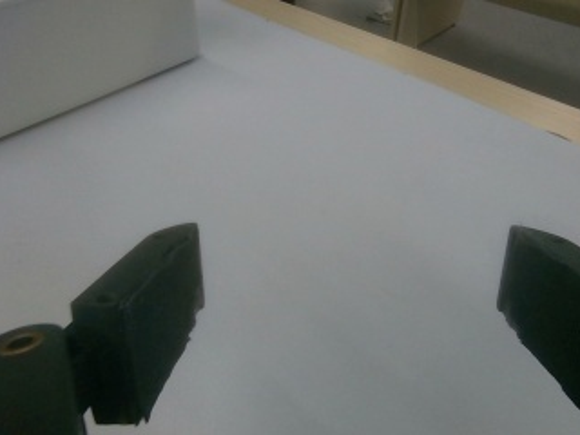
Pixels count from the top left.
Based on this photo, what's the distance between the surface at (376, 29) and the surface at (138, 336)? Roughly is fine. 226 centimetres.
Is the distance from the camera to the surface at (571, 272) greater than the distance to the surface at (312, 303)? No.
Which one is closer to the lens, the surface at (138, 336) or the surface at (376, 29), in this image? The surface at (138, 336).
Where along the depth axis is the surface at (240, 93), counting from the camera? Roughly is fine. 37 centimetres.
